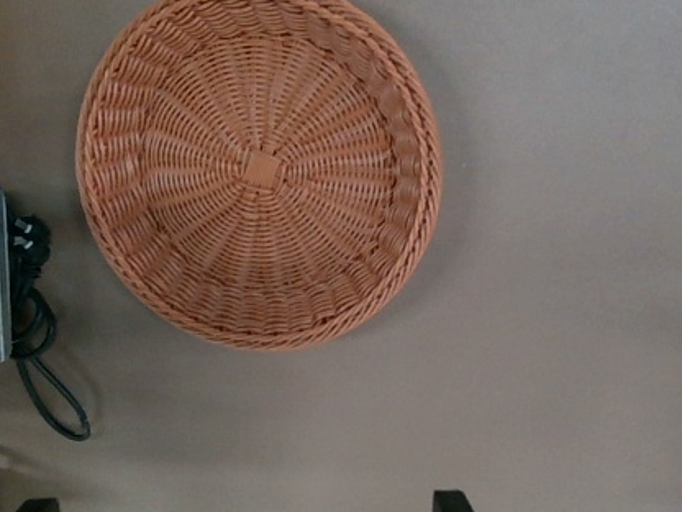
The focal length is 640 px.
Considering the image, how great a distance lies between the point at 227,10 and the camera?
49.2 cm

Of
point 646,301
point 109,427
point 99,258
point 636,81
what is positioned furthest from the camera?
point 109,427

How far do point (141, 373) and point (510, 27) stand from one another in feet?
1.507

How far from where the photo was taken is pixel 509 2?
505mm

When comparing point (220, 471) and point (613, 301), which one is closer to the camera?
point (613, 301)

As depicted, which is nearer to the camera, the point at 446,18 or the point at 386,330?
the point at 446,18

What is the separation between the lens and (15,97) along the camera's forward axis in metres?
0.564

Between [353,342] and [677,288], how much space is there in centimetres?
28.9

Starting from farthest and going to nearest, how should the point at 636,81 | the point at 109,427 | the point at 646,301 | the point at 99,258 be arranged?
1. the point at 109,427
2. the point at 99,258
3. the point at 646,301
4. the point at 636,81

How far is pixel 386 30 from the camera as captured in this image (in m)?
0.469

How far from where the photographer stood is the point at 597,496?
0.610 metres

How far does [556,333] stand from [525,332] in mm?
28

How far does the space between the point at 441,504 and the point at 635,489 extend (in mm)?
558

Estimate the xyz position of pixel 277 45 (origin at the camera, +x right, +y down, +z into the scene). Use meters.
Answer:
(-0.051, -0.169, 0.519)

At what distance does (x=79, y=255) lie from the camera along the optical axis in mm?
597

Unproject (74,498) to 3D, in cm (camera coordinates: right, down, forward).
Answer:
(-28.8, 26.2, 67.3)

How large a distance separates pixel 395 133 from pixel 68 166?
0.296 m

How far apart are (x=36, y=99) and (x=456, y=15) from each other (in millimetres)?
366

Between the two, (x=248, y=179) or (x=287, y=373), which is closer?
(x=248, y=179)

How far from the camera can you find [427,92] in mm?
528

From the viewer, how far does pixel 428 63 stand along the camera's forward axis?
1.713ft

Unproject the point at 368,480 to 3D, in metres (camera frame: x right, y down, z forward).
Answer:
(0.027, 0.226, 0.631)

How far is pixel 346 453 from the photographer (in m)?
0.625
